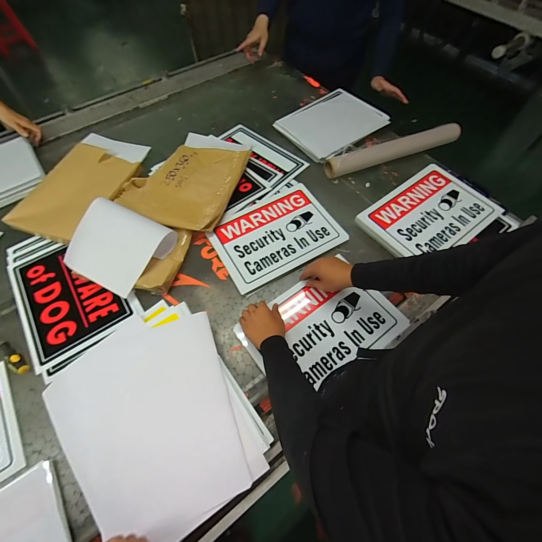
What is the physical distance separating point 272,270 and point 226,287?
0.136 meters

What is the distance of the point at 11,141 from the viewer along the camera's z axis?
100.5cm

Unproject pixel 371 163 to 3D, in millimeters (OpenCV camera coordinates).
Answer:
(351, -376, 974)

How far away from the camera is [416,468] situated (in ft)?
0.684

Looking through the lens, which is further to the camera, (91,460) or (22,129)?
(22,129)

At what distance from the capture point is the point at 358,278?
61.3 centimetres

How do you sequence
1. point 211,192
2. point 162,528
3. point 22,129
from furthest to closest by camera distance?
point 22,129 → point 211,192 → point 162,528

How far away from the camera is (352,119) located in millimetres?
1091

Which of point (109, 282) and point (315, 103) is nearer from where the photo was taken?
point (109, 282)

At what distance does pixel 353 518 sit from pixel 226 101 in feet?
4.416

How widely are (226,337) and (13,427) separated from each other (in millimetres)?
489

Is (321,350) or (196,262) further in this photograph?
(196,262)

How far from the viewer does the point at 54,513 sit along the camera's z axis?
20.70 inches

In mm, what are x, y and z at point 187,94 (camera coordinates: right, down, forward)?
(-372, -784, 1237)

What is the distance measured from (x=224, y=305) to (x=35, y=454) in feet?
1.620

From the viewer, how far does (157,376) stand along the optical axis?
621 millimetres

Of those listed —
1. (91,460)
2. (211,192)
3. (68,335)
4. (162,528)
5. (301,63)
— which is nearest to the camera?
(162,528)

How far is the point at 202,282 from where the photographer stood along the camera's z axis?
0.775 metres

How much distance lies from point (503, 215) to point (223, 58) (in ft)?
4.334

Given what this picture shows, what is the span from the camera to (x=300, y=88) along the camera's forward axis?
1.252 m

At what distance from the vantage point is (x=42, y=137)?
1.078 m

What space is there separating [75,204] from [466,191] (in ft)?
3.956

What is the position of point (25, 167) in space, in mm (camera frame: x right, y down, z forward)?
(-863, -364, 979)
